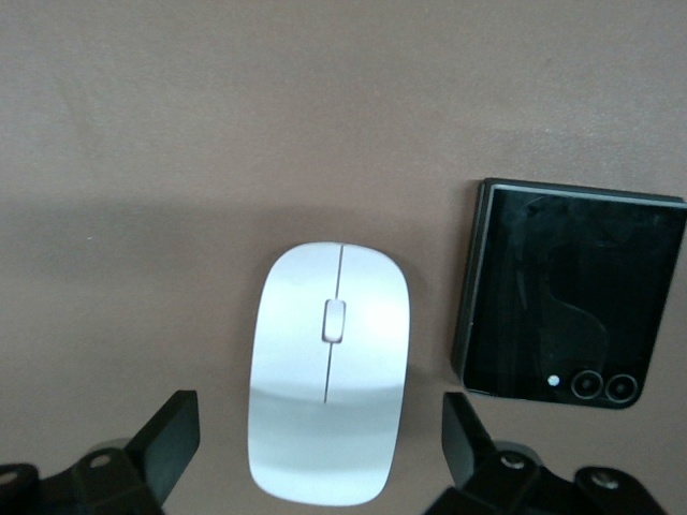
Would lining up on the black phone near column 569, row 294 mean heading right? yep
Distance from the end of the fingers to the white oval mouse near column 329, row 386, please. 0.024 metres
